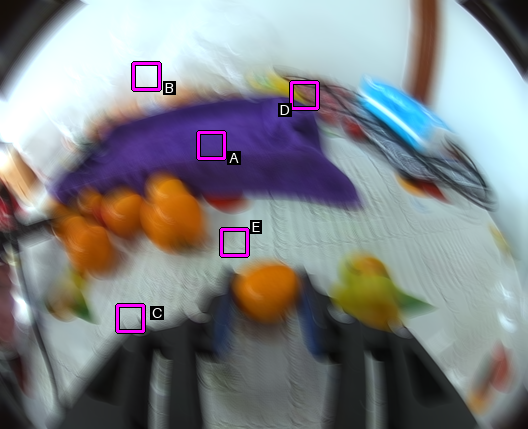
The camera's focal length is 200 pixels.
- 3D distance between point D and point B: 30 centimetres
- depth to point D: 28 centimetres
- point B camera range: 26 centimetres
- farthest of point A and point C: point A
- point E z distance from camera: 15 centimetres
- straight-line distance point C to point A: 21 centimetres
